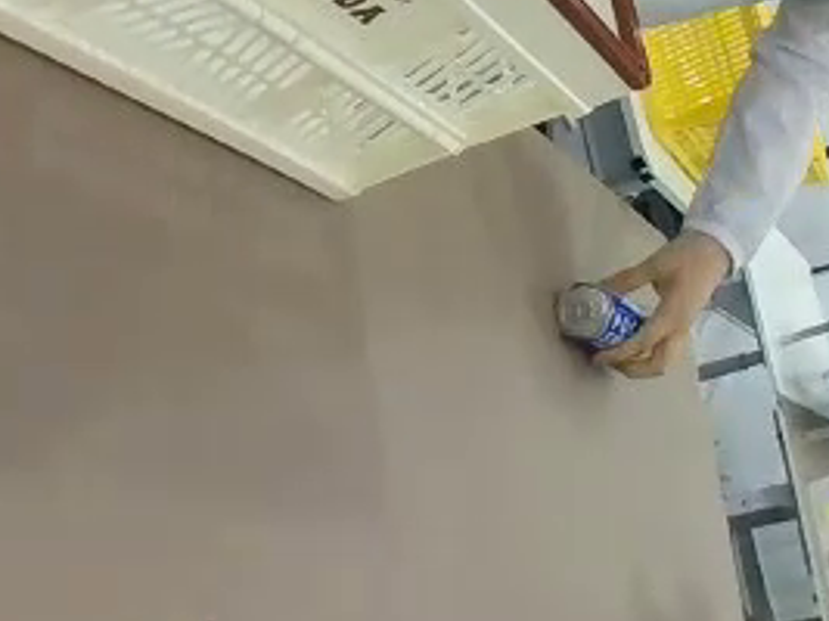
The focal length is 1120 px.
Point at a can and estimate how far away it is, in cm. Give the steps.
Location: (594, 318)
Opposite edges: (557, 299), (629, 335)
Size in pixels = sqrt((629 - 557)**2 + (335 - 299)**2) = 80 px
Real size ~ 7.0 cm
Distance = focal length * real size / size in pixels = 1120 * 7.0 / 80 = 98.0 cm
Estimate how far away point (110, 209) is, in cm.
49.7
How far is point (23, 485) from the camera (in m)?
0.411
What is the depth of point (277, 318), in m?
0.598
